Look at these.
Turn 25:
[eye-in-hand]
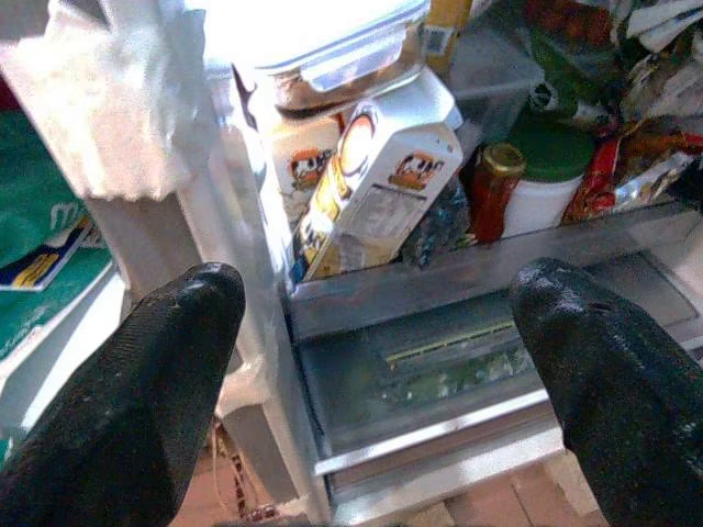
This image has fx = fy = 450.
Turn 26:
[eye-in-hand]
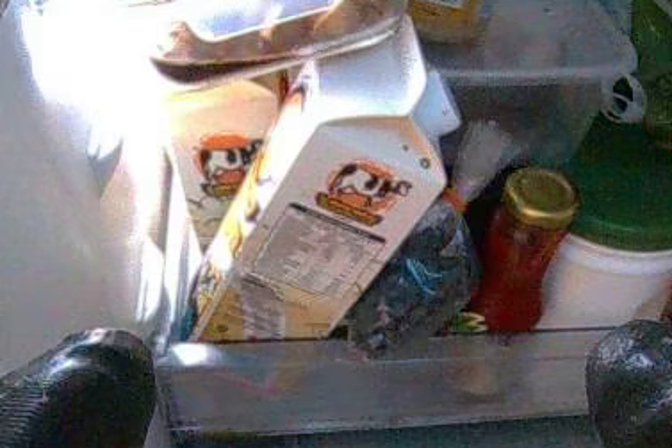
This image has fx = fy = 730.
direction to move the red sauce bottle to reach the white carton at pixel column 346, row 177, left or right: left
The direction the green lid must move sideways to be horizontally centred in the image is left.
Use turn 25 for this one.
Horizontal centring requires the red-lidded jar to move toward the left.
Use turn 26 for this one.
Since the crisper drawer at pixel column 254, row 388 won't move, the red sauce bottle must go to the left in the image to meet it.
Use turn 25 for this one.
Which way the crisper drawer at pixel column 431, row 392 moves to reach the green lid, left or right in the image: right.
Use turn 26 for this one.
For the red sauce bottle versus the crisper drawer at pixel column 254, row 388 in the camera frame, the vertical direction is up.
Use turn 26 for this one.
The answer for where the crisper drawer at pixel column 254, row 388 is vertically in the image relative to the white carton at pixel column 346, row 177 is down.
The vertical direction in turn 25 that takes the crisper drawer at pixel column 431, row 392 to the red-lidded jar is up.
